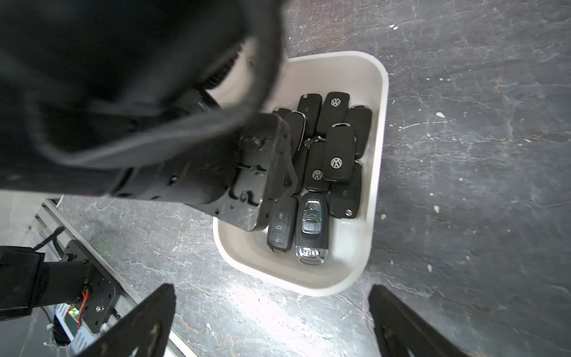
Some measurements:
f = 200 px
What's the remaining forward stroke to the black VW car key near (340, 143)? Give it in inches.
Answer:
7
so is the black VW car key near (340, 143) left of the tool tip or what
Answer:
No.
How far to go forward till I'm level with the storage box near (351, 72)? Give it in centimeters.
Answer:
21
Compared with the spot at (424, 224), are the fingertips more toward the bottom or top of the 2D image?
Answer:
Bottom.
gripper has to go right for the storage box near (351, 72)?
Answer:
Yes.
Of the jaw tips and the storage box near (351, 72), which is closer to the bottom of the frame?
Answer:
The jaw tips.
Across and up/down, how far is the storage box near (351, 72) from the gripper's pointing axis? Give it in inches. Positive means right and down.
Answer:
(4, -3)
